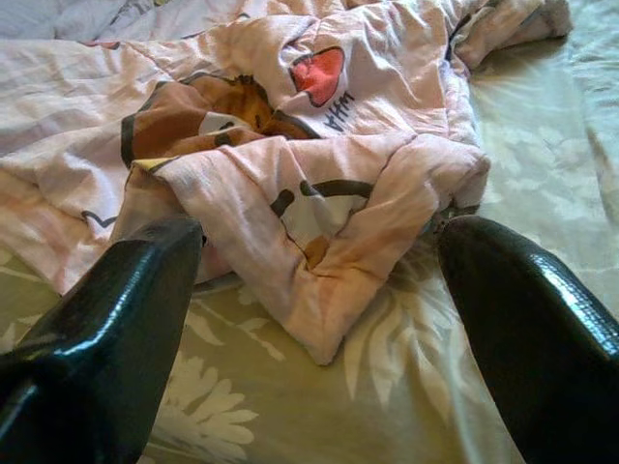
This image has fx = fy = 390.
(1) Estimate the distance that separates point column 485, row 295 and point column 213, row 269. In mm, please.
Solution: 209
(2) Roughly how far is point column 332, row 25 from point column 176, row 396 in the actual scene? In mm, please.
Solution: 370
(3) Any idea how far point column 207, row 195 is from point column 439, row 47? In mm, please.
Solution: 379
(4) please estimate depth for point column 207, row 195
In mm, please.
Solution: 227
(5) Does the camera see point column 332, row 25 from a shorter distance than point column 439, row 47? Reply YES or NO.
Solution: YES.
(6) How far does point column 485, row 295 lie from the point of view of this shot? In mm, please.
Solution: 82
(7) Depth to point column 209, row 289, please. In mm, please.
Solution: 281
